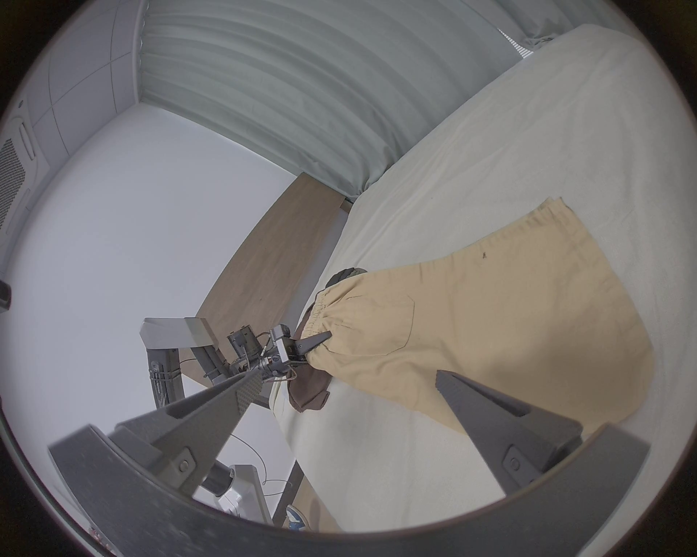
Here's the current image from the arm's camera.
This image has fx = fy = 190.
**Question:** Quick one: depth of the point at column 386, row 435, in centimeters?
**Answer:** About 23.0 cm.

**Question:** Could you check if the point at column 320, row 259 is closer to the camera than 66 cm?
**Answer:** No.

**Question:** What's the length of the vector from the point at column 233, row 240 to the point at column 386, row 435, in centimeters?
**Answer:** About 114.8 cm.

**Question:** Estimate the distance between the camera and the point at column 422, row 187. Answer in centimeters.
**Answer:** About 55.1 cm.

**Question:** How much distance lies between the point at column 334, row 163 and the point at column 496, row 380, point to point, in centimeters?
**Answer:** About 142.2 cm.

